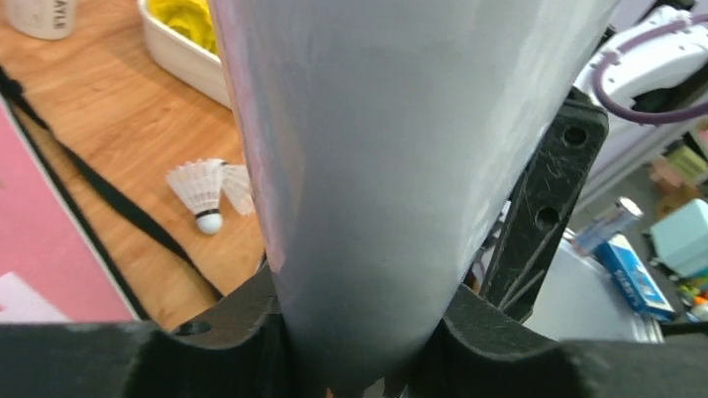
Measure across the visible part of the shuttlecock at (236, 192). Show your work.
Physical span ~ 6.2 cm
Opposite edges: (232, 164), (240, 214)
Span in pixels = sqrt((240 - 232)**2 + (214 - 164)**2) = 51 px
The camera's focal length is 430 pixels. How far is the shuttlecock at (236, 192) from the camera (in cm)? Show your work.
Distance from the camera = focal length * physical span / span in pixels = 430 * 6.2 / 51 = 52.3 cm
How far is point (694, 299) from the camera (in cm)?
274.8
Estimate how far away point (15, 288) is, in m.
0.344
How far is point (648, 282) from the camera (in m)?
0.884
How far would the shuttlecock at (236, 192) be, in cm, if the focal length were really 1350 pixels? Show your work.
Distance from the camera = focal length * physical span / span in pixels = 1350 * 6.2 / 51 = 164.1 cm
